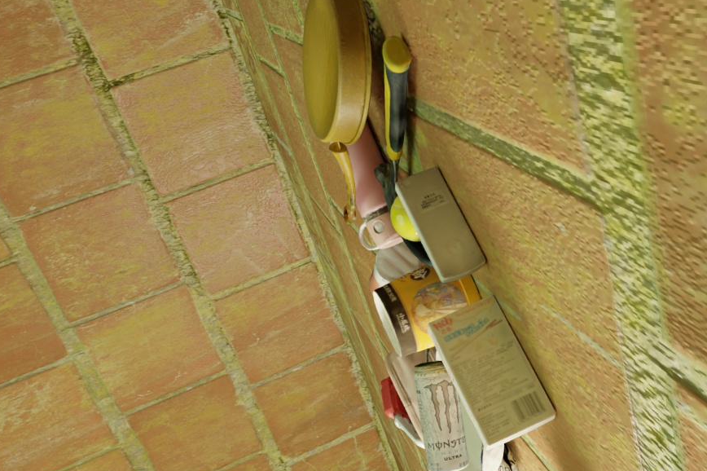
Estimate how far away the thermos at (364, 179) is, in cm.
113.5
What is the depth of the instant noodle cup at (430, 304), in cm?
96.5
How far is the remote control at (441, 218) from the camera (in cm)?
85.3
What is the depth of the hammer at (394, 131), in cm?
93.2
